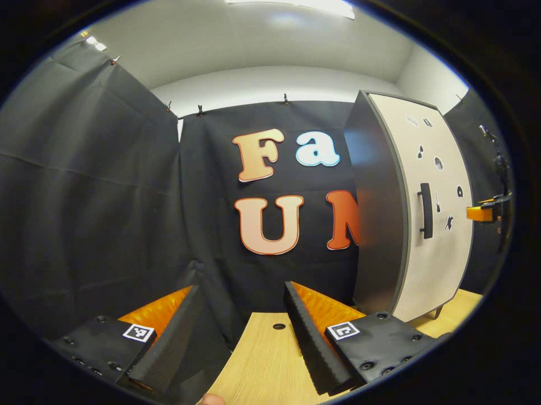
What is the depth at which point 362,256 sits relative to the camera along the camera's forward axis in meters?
0.64

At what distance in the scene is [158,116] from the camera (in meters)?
0.72

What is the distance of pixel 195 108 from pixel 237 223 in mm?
954

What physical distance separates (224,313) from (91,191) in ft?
3.17

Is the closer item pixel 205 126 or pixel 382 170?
pixel 382 170

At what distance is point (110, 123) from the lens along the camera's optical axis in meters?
0.40

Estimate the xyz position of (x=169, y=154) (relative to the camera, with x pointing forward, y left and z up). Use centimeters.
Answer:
(81.4, 52.2, 29.6)

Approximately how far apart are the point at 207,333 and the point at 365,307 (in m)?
0.78

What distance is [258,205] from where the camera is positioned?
0.87 metres

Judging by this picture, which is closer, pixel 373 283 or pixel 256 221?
pixel 373 283

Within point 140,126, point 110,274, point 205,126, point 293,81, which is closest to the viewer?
point 110,274

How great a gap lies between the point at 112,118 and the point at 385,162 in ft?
3.04

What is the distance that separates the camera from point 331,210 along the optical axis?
83.7cm

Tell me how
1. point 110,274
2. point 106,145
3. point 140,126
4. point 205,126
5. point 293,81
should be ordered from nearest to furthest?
1. point 110,274
2. point 106,145
3. point 140,126
4. point 205,126
5. point 293,81

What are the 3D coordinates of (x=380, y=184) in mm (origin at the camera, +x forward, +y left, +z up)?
(477, -341, 63)

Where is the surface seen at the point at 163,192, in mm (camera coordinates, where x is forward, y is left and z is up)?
(721, 489, 54)

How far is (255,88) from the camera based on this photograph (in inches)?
62.87

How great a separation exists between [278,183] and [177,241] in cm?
58.3

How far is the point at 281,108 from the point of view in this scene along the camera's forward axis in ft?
3.21

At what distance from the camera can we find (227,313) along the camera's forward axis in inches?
33.50

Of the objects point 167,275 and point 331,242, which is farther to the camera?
point 331,242

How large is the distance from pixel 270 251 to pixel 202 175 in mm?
574

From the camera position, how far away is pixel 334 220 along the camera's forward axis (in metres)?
0.82
